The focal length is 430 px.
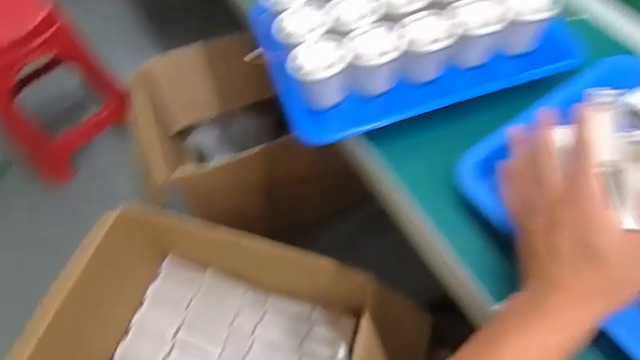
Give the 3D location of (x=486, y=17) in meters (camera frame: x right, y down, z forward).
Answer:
(0.182, -0.178, 0.469)

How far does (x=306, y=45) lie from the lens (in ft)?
1.547

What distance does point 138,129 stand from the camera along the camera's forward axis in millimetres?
918

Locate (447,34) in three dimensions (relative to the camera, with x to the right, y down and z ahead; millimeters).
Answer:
(138, -157, 464)

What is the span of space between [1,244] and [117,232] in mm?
1580

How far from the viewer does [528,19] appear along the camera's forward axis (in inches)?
18.26

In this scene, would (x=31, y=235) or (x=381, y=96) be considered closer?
(x=381, y=96)

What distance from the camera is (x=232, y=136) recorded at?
45.87 inches

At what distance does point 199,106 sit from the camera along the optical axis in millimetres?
1052

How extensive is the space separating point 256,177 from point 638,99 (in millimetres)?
648

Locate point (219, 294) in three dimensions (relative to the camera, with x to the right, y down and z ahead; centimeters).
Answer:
(-21.1, 24.0, 89.9)

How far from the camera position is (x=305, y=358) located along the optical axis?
86.8 centimetres

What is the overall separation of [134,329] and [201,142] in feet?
1.567

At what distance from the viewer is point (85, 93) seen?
4.812ft

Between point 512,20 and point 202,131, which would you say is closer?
point 512,20

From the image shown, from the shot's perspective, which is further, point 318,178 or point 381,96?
point 318,178

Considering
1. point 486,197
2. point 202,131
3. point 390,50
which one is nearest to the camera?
point 486,197

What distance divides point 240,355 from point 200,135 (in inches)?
21.76

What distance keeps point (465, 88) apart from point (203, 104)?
0.716 m

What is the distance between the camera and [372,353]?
64.6 cm

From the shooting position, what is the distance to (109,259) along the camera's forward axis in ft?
2.598

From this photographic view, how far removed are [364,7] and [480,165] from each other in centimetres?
22.5

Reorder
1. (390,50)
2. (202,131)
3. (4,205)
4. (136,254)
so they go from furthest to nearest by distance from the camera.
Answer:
(4,205) > (202,131) > (136,254) > (390,50)
